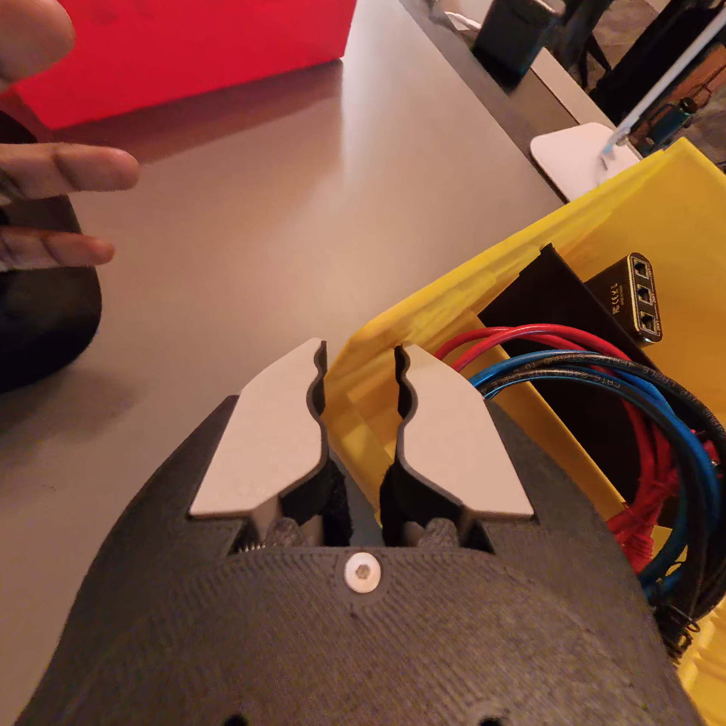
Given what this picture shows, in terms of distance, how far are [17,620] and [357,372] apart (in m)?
0.18

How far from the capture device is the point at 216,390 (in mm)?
178

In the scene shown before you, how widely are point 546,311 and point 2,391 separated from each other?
0.972ft

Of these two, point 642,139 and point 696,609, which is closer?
point 696,609

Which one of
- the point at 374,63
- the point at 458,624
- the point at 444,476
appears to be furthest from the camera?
the point at 374,63

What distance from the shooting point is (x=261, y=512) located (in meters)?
0.06

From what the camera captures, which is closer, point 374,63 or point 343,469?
point 343,469

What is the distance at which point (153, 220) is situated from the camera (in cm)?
20.3

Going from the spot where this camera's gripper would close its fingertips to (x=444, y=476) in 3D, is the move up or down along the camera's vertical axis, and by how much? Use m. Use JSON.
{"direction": "down", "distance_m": 0.034}

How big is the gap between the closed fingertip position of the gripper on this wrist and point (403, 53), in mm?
388

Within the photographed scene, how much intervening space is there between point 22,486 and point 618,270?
36.0cm

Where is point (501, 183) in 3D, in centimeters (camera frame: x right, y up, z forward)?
(13.9, 18.0, 30.5)

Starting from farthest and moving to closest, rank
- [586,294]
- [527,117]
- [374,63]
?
1. [527,117]
2. [374,63]
3. [586,294]

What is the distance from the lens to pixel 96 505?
0.485 feet

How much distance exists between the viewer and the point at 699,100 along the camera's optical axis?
5.288 ft

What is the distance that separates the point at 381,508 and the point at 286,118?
0.31m

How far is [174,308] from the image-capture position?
0.19 metres

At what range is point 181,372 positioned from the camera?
17.7 centimetres

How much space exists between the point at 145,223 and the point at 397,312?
0.20 meters

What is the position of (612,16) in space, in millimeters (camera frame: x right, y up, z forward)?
(1928, 2676, 2355)

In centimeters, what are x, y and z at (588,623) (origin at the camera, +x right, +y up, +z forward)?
(3.5, -4.0, 4.7)

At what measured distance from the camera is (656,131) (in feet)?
5.66

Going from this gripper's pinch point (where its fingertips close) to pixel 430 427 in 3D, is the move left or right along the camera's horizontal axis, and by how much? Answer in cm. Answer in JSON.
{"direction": "right", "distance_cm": 1.9}

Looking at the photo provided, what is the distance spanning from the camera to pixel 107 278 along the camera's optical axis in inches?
7.24

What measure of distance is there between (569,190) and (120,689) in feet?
1.44

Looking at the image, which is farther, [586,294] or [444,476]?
[586,294]

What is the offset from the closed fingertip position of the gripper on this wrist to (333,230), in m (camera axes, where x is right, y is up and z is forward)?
(-0.023, 0.095, 0.092)
